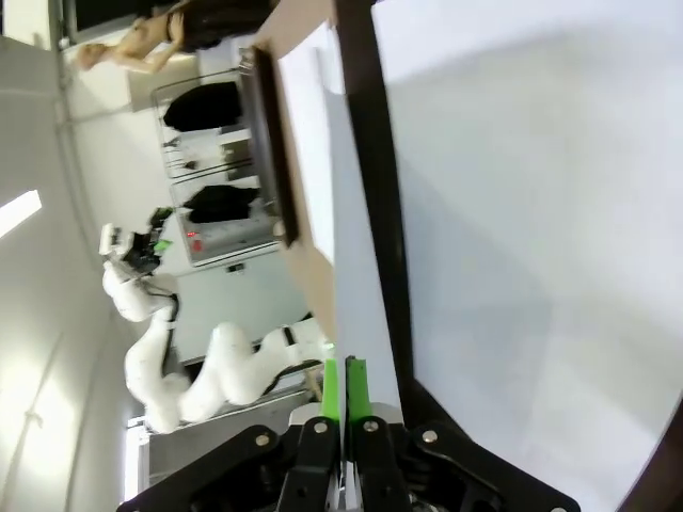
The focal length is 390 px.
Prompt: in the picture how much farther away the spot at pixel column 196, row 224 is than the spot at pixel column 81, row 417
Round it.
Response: 6 ft

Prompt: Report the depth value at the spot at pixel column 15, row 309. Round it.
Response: 6 ft

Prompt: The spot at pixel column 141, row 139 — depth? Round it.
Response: 12 ft

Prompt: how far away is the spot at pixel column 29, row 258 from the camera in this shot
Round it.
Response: 8 ft

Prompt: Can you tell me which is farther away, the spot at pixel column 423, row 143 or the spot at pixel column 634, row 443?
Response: the spot at pixel column 423, row 143

